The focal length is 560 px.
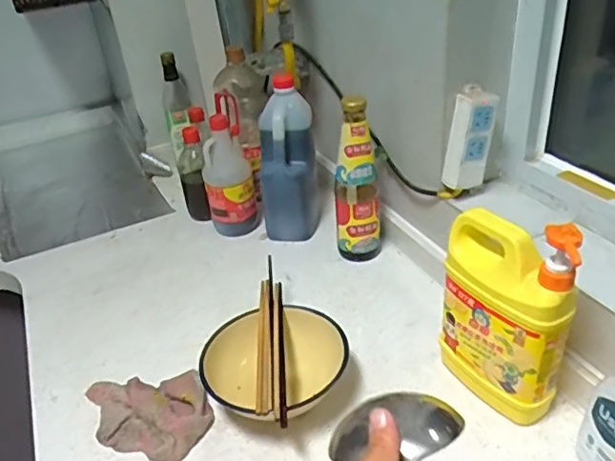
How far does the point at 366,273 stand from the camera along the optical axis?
94.0 centimetres

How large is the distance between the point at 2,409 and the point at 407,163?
1.131 meters

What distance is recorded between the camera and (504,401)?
0.642 metres

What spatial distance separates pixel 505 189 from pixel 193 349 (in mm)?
522

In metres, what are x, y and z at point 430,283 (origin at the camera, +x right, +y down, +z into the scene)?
(0.194, 0.084, 0.883)

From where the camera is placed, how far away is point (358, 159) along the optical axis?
0.857 meters

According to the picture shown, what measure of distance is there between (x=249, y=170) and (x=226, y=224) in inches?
6.12

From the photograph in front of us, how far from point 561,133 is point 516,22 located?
0.192m

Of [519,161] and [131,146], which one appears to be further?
[131,146]

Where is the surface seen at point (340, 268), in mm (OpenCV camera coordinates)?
(57, 65, 962)

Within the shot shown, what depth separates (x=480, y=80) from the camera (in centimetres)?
76.8

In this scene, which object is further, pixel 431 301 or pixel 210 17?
pixel 210 17

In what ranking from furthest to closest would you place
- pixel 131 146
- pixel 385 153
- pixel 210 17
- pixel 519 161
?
1. pixel 131 146
2. pixel 210 17
3. pixel 385 153
4. pixel 519 161

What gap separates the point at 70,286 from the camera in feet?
3.381

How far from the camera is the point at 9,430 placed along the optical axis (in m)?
1.366

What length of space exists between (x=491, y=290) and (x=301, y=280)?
0.399 m

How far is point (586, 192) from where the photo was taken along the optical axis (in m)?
0.737

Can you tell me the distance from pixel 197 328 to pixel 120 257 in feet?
0.933

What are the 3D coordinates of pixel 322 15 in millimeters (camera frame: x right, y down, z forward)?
(30, -424, 1104)

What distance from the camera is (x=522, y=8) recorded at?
2.362ft

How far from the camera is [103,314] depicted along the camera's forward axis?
0.908m

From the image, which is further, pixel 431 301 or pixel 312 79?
pixel 312 79

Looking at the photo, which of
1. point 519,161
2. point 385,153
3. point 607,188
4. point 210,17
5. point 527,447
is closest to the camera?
point 527,447
